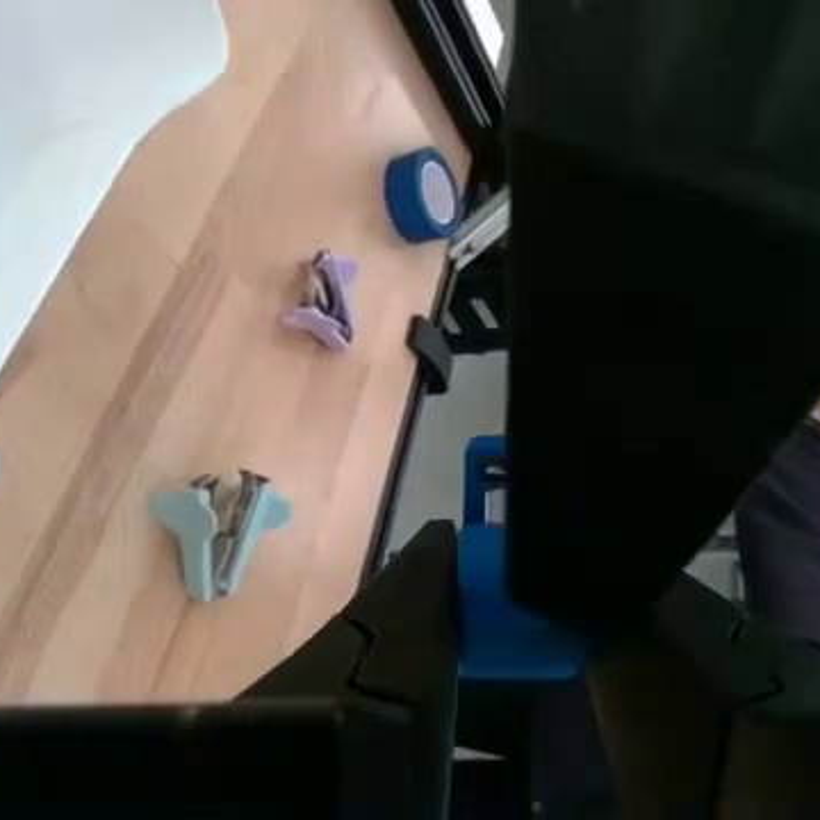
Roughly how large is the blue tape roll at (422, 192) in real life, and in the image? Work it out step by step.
Physical size ~ 5.7 cm
Edge pixels: (407, 153), (435, 237)
Size in the image = sqrt((435 - 407)**2 + (237 - 153)**2) = 89 px
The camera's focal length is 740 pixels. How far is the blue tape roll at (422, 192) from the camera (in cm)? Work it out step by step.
Distance from the camera = focal length * physical size / size in the image = 740 * 5.7 / 89 = 47.4 cm
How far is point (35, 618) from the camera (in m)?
0.252
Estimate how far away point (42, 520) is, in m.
0.257
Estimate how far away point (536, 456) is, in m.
0.062
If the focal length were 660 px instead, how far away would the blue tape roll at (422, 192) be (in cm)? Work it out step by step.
Distance from the camera = focal length * physical size / size in the image = 660 * 5.7 / 89 = 42.3 cm
